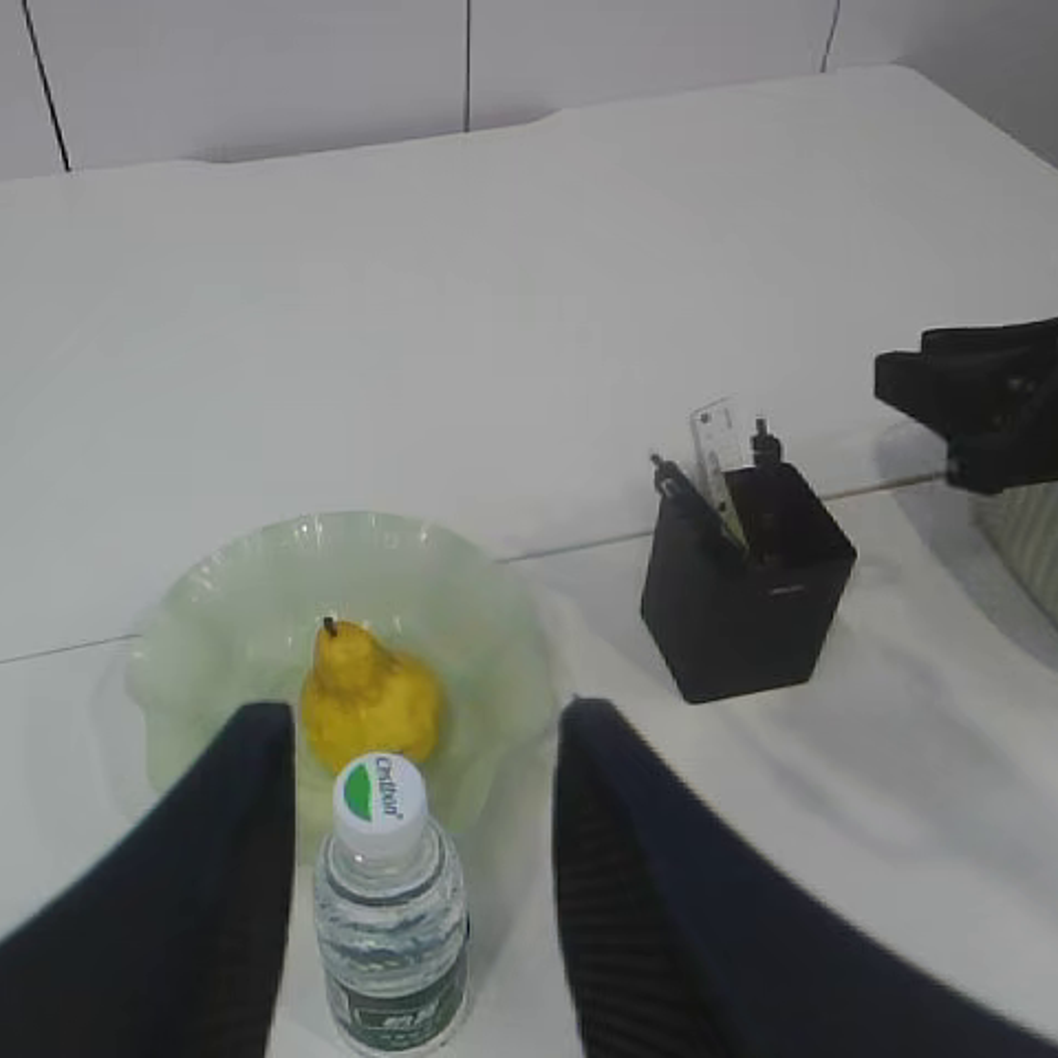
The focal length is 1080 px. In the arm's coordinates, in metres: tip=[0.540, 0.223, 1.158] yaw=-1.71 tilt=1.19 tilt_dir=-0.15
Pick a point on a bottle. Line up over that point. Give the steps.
Bottle: at (393, 929)
Going straight down, the gripper lands: below the image
Gap right in the image: about -0.004 m
Gap up in the image: about 0.108 m
Image right, in the arm's axes = (cos(yaw), sin(yaw)) = (cos(-1.71), sin(-1.71)) = (-0.139, -0.990)
Image up, in the arm's axes = (-sin(yaw), cos(yaw)) = (0.990, -0.139)
Move = gap right * image right + gap up * image up = -0.004 * (-0.139, -0.990) + 0.108 * (0.990, -0.139) = (0.107, -0.011) m
Goal = tip + move = (0.540, 0.223) + (0.107, -0.011) = (0.647, 0.212) m
Distance to move = sqrt(0.107^2 + (-0.011)^2) = 0.108 m
Lined up before the move (within 0.02 m)? 0.108 >= 0.02, so no
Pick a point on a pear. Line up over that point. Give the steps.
Pear: at (371, 702)
Going straight down, the gripper lands: below the image
Gap right in the image: about -0.017 m
Gap up in the image: about 0.248 m
Image right, in the arm's axes = (cos(yaw), sin(yaw)) = (cos(-1.71), sin(-1.71)) = (-0.139, -0.990)
Image up, in the arm's axes = (-sin(yaw), cos(yaw)) = (0.990, -0.139)
Move = gap right * image right + gap up * image up = -0.017 * (-0.139, -0.990) + 0.248 * (0.990, -0.139) = (0.248, -0.018) m
Goal = tip + move = (0.540, 0.223) + (0.248, -0.018) = (0.788, 0.205) m
Distance to move = sqrt(0.248^2 + (-0.018)^2) = 0.249 m
Lined up before the move (within 0.02 m)? 0.249 >= 0.02, so no
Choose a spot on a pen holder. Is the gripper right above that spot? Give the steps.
Pen holder: at (750, 591)
Going straight down, the gripper lands: below the image
Gap right in the image: about 0.167 m
Gap up in the image: about 0.290 m
Image right, in the arm's axes = (cos(yaw), sin(yaw)) = (cos(-1.71), sin(-1.71)) = (-0.139, -0.990)
Image up, in the arm's axes = (-sin(yaw), cos(yaw)) = (0.990, -0.139)
Move = gap right * image right + gap up * image up = 0.167 * (-0.139, -0.990) + 0.290 * (0.990, -0.139) = (0.264, -0.206) m
Goal = tip + move = (0.540, 0.223) + (0.264, -0.206) = (0.804, 0.017) m
Distance to move = sqrt(0.264^2 + (-0.206)^2) = 0.335 m
Lined up (within 0.02 m)? 0.335 >= 0.02, so no
